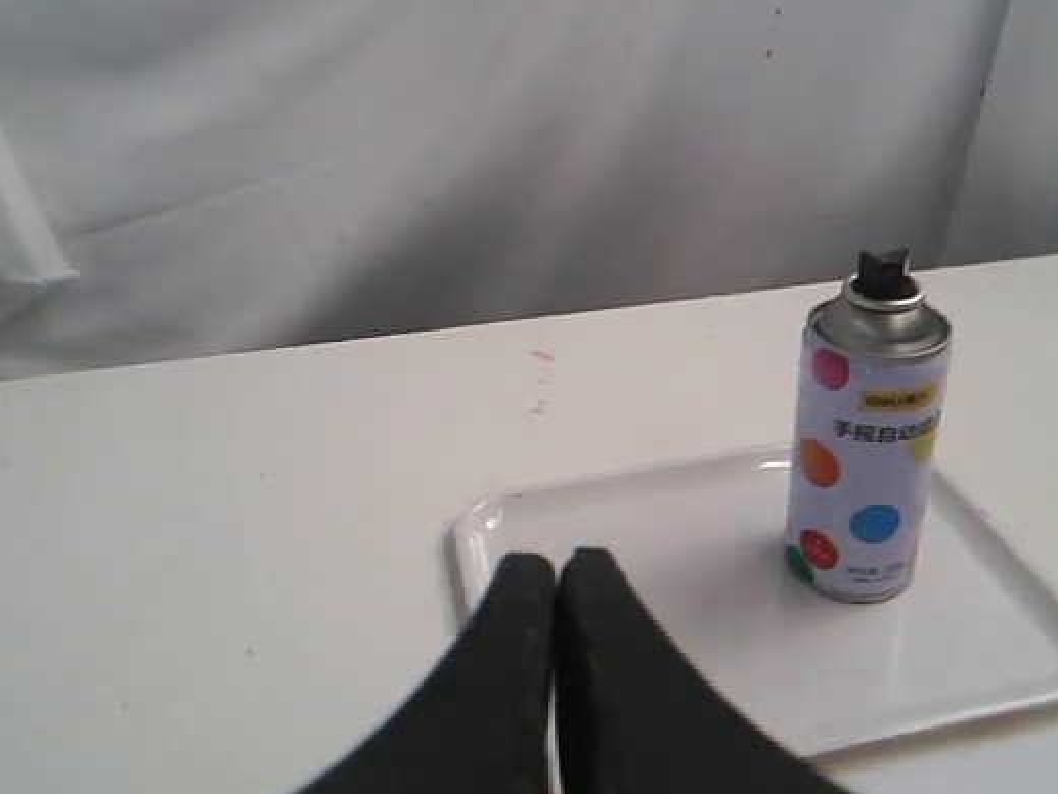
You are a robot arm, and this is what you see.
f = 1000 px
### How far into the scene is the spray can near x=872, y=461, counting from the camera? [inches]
~17.1 in

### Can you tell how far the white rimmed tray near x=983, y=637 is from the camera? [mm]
~454 mm

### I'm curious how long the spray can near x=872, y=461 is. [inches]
~6.5 in

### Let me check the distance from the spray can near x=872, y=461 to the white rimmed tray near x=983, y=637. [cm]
~9.9 cm

